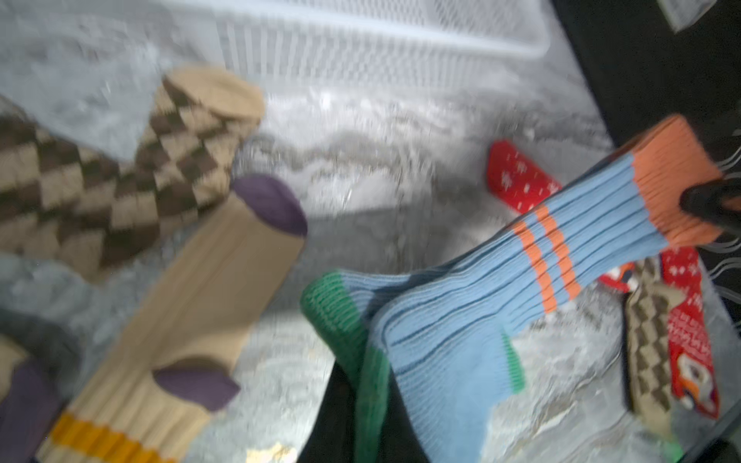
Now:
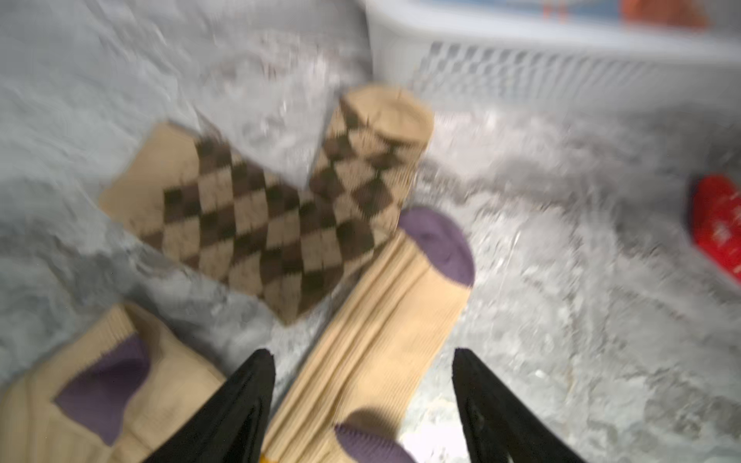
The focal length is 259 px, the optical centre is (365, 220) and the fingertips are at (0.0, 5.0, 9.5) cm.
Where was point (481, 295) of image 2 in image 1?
[317, 244]
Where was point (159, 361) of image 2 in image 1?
out of view
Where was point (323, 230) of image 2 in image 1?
[140, 194]
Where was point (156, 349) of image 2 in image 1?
out of view
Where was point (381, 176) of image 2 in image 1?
[205, 145]
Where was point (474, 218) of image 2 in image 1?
[310, 181]
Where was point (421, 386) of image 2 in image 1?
[257, 326]
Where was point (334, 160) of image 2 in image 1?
[160, 134]
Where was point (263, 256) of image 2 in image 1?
[63, 221]
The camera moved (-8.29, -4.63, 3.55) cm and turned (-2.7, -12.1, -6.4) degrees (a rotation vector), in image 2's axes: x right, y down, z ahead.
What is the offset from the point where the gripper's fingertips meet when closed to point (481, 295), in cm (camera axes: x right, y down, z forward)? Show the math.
Match in image 1: (317, 244)
Lens distortion: small
Without the rotation = (317, 244) rotated by (2.7, 12.1, 6.4) degrees = (371, 229)
Parallax in x = 371 - 481 = -110 px
Pixels from centre = 371 - 365 = 6 px
Depth = (focal length * move right - pixels from centre * move ahead) / parallax = (259 * (-8.29) - 6 * 3.55) / (-110) = (-2147.11 - 21.3) / (-110) = -2168.41 / (-110) = 19.7 cm
Right of the camera ~ 8.8 cm
Down from the camera ~ 5.3 cm
From the fingertips = (right, down, depth) - fingertips = (8.8, 5.3, 19.7) - (0.0, 5.0, 9.5) = (8.8, 0.3, 10.2) cm
Between the fingers? no
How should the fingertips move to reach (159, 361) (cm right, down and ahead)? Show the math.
Match in image 1: out of view, so can't triangulate
Depth by eye ~ 14.7 cm
Right of the camera ~ -11.7 cm
Down from the camera ~ 7.5 cm
From the fingertips = (right, down, depth) - fingertips = (-11.7, 7.5, 14.7) - (0.0, 5.0, 9.5) = (-11.7, 2.5, 5.2) cm
Between the fingers? no
